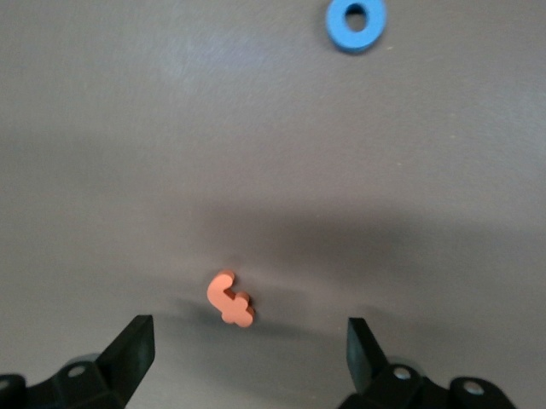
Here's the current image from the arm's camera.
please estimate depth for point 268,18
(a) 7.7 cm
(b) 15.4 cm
(b)
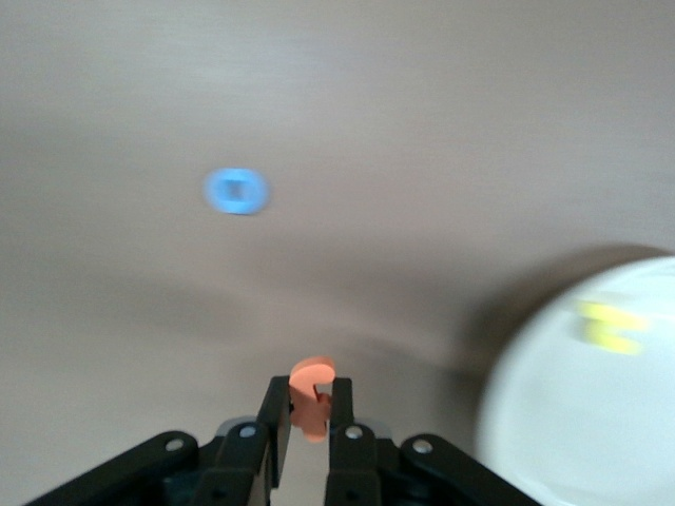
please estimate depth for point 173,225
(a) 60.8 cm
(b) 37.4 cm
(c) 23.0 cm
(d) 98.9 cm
(c)
